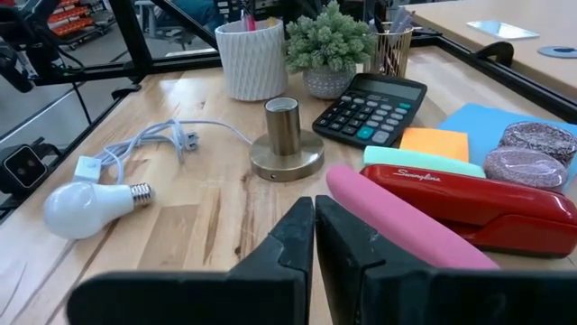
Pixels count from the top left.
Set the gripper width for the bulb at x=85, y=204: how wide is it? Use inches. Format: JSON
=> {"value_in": 1.8}
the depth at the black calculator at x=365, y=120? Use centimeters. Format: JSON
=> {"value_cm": 40.8}
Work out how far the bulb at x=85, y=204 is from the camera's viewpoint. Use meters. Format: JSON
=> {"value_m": 0.275}
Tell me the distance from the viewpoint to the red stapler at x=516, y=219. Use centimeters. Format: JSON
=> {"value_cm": 22.7}
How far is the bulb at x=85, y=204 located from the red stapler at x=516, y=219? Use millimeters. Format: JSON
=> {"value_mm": 373}
